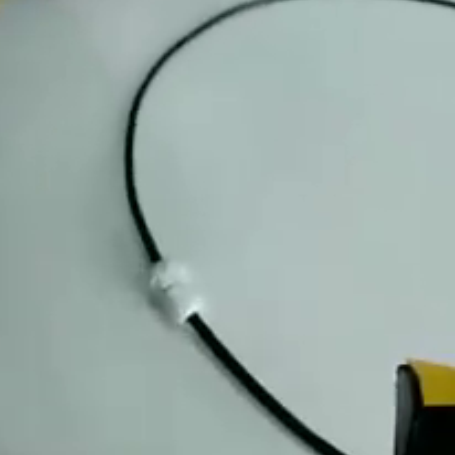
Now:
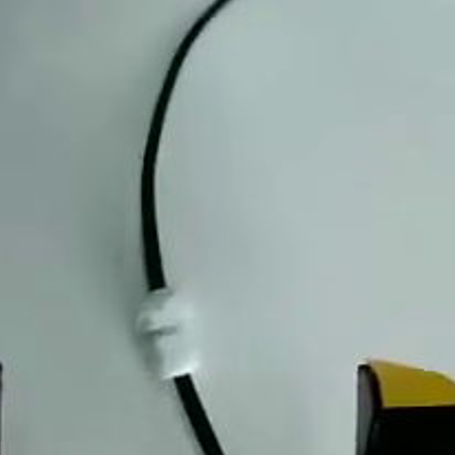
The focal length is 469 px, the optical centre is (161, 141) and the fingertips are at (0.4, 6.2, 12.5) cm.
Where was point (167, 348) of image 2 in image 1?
[176, 298]
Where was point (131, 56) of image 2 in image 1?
[91, 130]
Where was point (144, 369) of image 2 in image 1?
[162, 321]
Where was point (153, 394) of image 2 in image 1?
[174, 337]
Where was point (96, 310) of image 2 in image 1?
[113, 289]
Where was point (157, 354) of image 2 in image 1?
[170, 307]
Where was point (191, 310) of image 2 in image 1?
[186, 268]
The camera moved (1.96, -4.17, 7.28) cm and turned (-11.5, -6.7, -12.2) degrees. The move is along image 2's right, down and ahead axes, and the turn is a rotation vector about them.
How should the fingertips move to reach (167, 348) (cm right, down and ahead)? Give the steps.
Match in image 1: (176, 298)
Lens distortion: noticeable, but triangulation still works here
Without the rotation = (176, 298) rotated by (11.5, 6.7, 12.2) degrees = (207, 205)
Parallax in y = 205 - 348 = -143 px
Pixels from centre = 205 - 141 = 64 px
Depth = (focal length * move down - pixels from centre * move ahead) / parallax = (469 * (-4.17) - 64 * 7.28) / (-143) = (-1955.73 - 465.92) / (-143) = -2421.65 / (-143) = 16.9 cm
Right of the camera ~ 0.3 cm
Down from the camera ~ 8.1 cm
Offset = (right, down, depth) - fingertips = (0.3, 8.1, 16.9) - (0.4, 6.2, 12.5) = (-0.1, 1.9, 4.4) cm
Is that point where the fingertips would close? no
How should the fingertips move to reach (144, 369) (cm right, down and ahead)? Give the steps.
Match in image 1: (162, 321)
Lens distortion: noticeable, but triangulation still works here
Without the rotation = (162, 321) rotated by (11.5, 6.7, 12.2) degrees = (189, 222)
Parallax in y = 222 - 369 = -147 px
Pixels from centre = 222 - 141 = 81 px
Depth = (focal length * move down - pixels from centre * move ahead) / parallax = (469 * (-4.17) - 81 * 7.28) / (-147) = (-1955.73 - 589.68) / (-147) = -2545.41 / (-147) = 17.3 cm
Right of the camera ~ -0.7 cm
Down from the camera ~ 9.2 cm
Offset = (right, down, depth) - fingertips = (-0.7, 9.2, 17.3) - (0.4, 6.2, 12.5) = (-1.1, 3.0, 4.8) cm
Is that point where the fingertips would close? no
